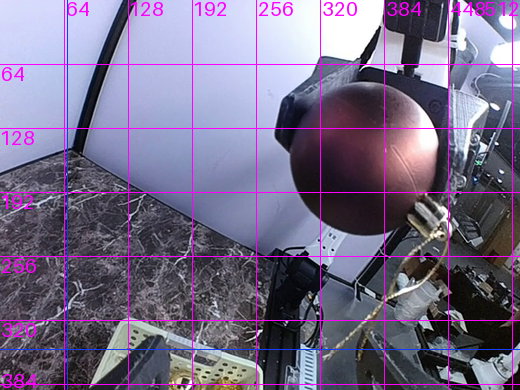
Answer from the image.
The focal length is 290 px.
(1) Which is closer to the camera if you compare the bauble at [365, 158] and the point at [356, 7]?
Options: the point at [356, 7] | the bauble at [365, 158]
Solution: the bauble at [365, 158]
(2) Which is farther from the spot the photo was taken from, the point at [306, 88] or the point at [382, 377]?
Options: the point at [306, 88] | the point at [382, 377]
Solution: the point at [306, 88]
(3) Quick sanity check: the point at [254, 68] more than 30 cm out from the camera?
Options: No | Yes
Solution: Yes
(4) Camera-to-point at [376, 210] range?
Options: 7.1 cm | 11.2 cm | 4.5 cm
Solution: 7.1 cm
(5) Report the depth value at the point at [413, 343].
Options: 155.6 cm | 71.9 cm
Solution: 71.9 cm
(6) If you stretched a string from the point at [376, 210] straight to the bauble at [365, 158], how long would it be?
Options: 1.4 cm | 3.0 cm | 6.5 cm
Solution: 1.4 cm
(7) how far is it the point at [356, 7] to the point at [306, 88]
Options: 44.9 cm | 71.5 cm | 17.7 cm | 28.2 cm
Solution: 71.5 cm
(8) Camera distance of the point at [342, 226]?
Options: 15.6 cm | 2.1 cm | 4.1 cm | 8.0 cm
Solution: 8.0 cm
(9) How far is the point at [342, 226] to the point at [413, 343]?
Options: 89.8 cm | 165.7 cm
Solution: 89.8 cm
